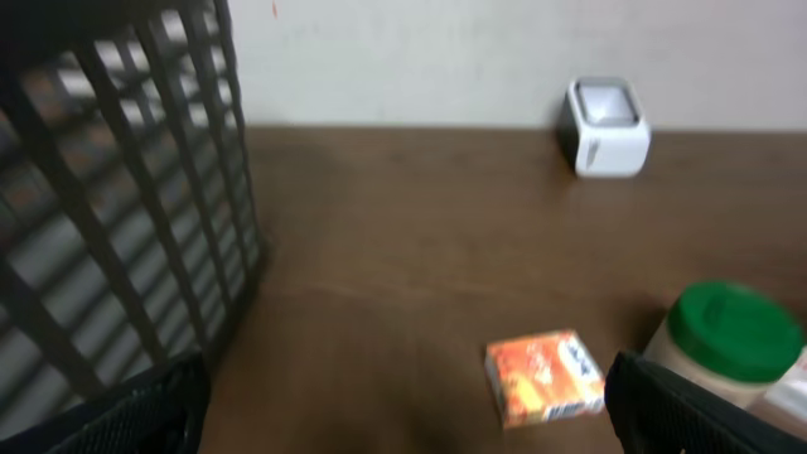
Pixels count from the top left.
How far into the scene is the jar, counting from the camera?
9.4 inches
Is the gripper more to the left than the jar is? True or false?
true
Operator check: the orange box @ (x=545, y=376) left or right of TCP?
right
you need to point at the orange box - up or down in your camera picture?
down
